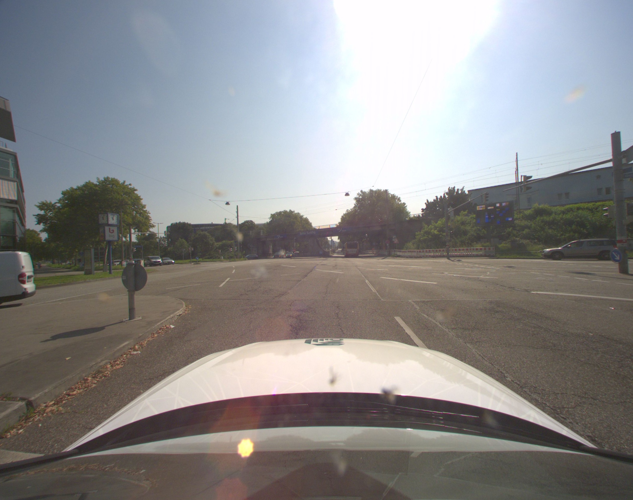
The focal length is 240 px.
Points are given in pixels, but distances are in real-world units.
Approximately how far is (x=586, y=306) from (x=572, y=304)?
0.28 metres

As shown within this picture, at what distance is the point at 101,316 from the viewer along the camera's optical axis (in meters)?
5.26

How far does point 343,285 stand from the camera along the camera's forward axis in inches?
382

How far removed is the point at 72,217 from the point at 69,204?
2087 mm

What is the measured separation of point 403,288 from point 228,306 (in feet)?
20.0

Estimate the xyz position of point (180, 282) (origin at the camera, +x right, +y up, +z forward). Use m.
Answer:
(-7.37, -1.74, 12.45)

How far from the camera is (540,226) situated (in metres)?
27.7

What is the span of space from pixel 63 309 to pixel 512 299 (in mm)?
11991

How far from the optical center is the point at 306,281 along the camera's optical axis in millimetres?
11257

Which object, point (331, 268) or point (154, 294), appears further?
point (331, 268)

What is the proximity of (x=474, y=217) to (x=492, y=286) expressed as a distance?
3280 cm

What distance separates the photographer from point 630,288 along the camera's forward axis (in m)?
7.34

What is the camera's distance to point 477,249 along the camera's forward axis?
2742 centimetres

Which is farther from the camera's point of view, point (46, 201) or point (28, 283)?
point (46, 201)

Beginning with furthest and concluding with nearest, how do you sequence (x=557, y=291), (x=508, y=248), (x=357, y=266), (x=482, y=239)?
(x=482, y=239)
(x=508, y=248)
(x=357, y=266)
(x=557, y=291)

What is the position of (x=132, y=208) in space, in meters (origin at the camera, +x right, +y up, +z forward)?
(-35.85, 7.55, 45.06)

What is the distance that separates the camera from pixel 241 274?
49.0 feet

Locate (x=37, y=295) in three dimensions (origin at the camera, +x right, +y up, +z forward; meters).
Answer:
(-9.87, -1.60, 8.24)

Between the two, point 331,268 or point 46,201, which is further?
point 46,201

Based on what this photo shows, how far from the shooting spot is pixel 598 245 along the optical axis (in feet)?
59.3

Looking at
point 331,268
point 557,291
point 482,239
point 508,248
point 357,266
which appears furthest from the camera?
point 482,239

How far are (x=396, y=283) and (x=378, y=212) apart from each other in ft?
237

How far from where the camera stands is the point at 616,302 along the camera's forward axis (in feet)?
19.2
